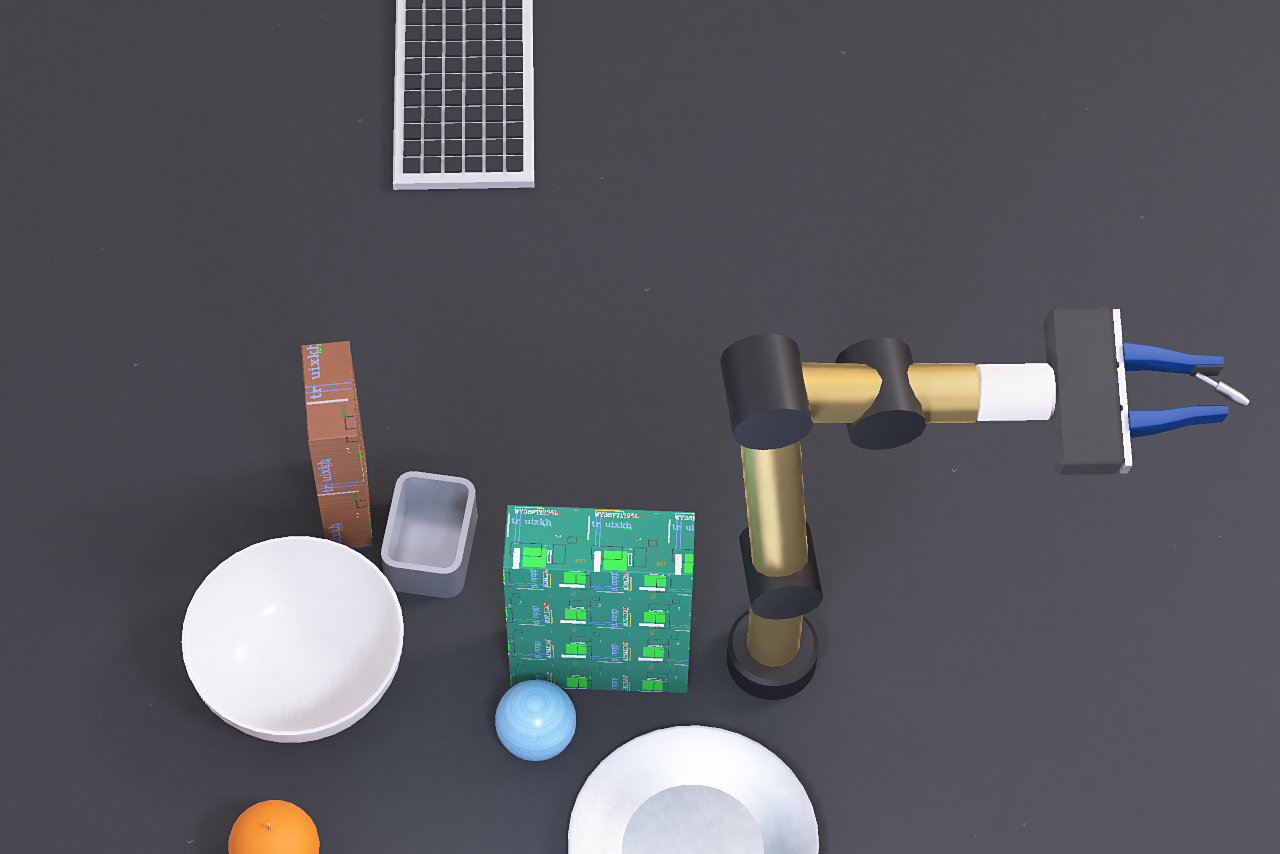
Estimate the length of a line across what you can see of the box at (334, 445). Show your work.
Real span: about 4.4 cm
Edges: (310, 449), (363, 442)
Apparent span = sqrt((363 - 310)^2 + (449 - 442)^2) = 53 px
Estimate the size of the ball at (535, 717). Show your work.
Real span: about 6.5 cm
Edges: (535, 680), (535, 760)
Apparent span = 760 - 680 = 80 px
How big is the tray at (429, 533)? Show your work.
Real span: about 10.4 cm
Edges: (417, 593), (441, 475)
Apparent span = sqrt((441 - 417)^2 + (593 - 475)^2) = 120 px
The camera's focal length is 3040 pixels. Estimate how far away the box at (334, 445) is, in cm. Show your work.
Distance = focal length * real span / apparent span = 3040 * 4.4 / 53 = 252.4 cm
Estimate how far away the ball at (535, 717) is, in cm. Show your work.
Distance = focal length * real span / apparent span = 3040 * 6.5 / 80 = 247.0 cm
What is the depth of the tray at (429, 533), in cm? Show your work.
Distance = focal length * real span / apparent span = 3040 * 10.4 / 120 = 263.5 cm
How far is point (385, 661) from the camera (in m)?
2.531
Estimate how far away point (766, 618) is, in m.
2.424
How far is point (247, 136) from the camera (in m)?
2.836
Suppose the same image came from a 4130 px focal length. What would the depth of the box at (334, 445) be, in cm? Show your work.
Distance = focal length * real span / apparent span = 4130 * 4.4 / 53 = 342.9 cm
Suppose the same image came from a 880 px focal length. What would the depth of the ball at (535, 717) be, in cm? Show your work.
Distance = focal length * real span / apparent span = 880 * 6.5 / 80 = 71.5 cm
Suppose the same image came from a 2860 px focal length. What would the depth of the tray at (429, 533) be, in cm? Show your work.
Distance = focal length * real span / apparent span = 2860 * 10.4 / 120 = 247.9 cm
